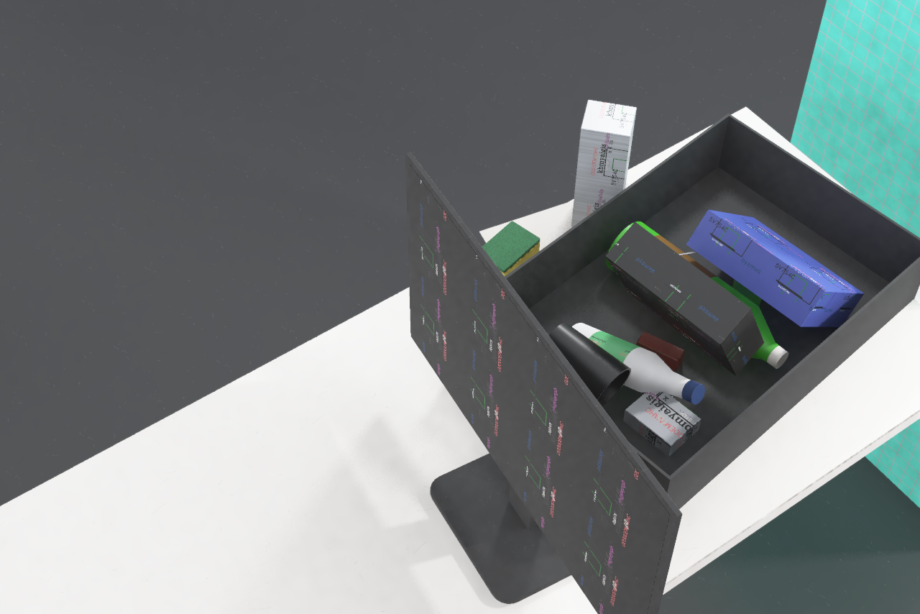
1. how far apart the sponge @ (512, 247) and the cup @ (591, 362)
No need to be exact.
1 ft
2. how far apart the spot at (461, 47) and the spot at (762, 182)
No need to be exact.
5 ft
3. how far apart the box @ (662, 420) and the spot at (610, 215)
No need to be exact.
1 ft
